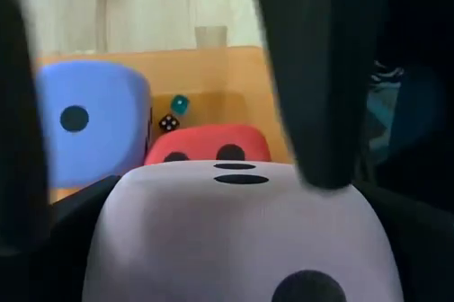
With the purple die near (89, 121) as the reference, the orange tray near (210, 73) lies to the right in the picture.
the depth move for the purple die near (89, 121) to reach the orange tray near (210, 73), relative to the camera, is farther
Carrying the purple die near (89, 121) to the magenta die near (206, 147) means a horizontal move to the right in the frame.
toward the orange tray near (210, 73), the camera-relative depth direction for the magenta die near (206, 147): farther
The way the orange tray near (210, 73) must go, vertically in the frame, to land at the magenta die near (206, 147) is down.
